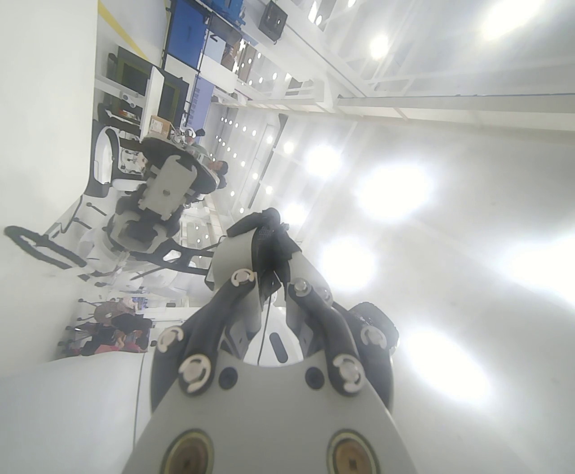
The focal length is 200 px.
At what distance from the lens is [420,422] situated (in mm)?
2892

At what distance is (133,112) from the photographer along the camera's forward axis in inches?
102.12

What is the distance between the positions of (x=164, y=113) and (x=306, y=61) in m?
4.174

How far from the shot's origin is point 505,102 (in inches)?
116.10

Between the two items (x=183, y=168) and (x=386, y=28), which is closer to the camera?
(x=183, y=168)

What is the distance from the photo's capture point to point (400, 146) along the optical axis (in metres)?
3.948

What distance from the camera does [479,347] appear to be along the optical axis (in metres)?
2.660

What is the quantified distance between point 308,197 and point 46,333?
496.9 cm

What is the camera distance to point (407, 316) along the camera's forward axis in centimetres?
331.1

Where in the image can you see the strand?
(266, 323)

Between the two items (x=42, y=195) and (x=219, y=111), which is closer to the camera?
(x=42, y=195)

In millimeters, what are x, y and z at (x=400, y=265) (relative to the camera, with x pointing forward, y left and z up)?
(3525, -2187, -530)

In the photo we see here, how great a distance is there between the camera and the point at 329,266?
4.441 metres

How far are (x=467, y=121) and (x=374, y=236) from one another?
239.6 centimetres

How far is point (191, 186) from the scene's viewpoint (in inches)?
6.23

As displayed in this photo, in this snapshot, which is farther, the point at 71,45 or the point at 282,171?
the point at 282,171

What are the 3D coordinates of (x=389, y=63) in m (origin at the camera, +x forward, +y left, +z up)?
(4.349, -2.444, 3.721)

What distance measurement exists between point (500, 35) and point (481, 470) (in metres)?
6.032
